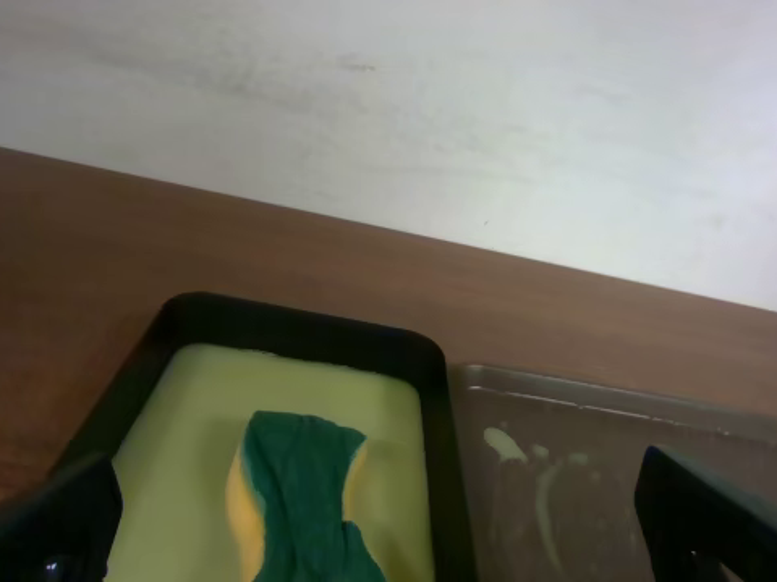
**Question:** fingertips to the sponge under 5 inches? True or false?
**Answer:** false

**Question:** fingertips to the small tray at (x=572, y=429) under 6.7 inches? True or false?
**Answer:** false

